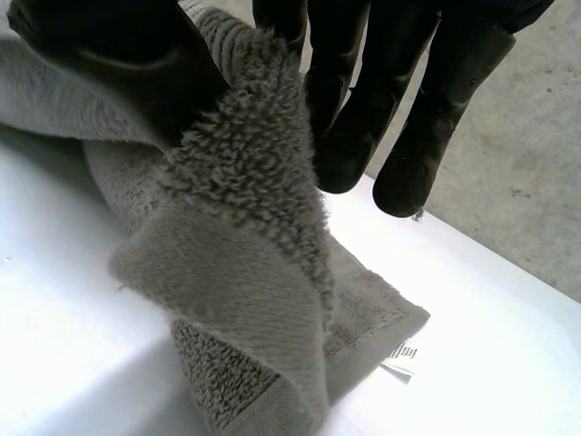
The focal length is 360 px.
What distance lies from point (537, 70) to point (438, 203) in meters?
0.257

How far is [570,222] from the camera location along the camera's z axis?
0.576 meters

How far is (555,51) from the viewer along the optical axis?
54.0 centimetres

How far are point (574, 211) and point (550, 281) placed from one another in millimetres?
125

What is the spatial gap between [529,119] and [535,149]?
49mm

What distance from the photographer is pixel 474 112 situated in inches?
23.80

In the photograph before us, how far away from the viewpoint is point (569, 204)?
0.572 metres

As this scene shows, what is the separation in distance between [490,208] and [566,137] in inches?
6.03

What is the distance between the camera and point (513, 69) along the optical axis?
0.568 m

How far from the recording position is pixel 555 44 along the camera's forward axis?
0.538 meters

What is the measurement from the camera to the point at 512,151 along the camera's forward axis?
592 mm

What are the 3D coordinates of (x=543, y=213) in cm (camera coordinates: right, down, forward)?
(42.7, -0.3, 59.1)

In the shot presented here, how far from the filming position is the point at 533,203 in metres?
0.595

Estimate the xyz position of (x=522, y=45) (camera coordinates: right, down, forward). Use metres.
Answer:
(0.369, -0.266, 0.556)

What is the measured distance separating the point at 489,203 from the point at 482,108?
0.162m

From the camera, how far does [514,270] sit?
594mm

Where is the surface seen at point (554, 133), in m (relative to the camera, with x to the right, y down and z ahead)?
(0.423, -0.130, 0.562)

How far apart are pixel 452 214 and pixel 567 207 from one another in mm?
172
